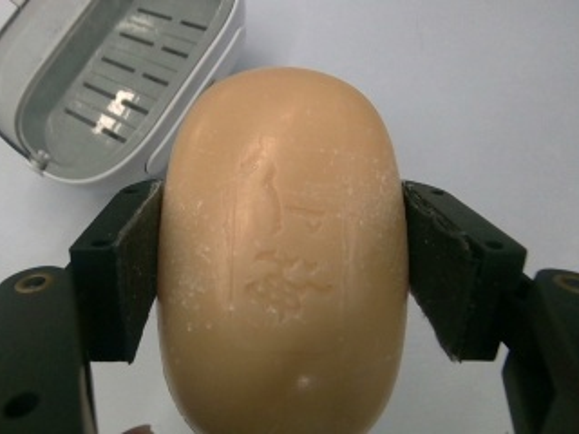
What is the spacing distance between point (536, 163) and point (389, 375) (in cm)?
16.5

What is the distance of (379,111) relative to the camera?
0.696ft

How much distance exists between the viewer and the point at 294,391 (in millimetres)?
78

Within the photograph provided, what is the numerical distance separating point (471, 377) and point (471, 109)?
0.132 metres

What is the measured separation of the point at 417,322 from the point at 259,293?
13.6 cm

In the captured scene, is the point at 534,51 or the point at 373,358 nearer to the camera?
the point at 373,358

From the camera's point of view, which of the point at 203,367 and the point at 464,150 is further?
the point at 464,150

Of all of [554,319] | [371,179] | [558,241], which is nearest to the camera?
[554,319]

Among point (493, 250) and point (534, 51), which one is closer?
point (493, 250)

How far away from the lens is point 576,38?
22.0 cm

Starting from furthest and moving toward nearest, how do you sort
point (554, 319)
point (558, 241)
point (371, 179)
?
point (558, 241), point (371, 179), point (554, 319)

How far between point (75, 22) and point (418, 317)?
22.4 centimetres

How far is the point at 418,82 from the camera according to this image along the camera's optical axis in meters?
0.215

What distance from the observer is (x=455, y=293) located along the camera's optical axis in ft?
0.270

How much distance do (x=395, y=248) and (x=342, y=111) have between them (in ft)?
0.115

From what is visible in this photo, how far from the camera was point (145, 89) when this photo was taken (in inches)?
7.07

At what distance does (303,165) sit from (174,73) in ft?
0.394

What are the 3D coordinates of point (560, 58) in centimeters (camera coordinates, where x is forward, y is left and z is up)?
(21.8, -14.1, 8.3)

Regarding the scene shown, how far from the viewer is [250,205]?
0.083m

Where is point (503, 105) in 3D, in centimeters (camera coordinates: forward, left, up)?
(21.2, -11.0, 5.8)

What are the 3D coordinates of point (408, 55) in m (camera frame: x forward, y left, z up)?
(0.219, -0.064, 0.088)

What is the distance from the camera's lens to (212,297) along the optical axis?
80mm

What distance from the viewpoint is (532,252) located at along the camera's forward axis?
19.8cm
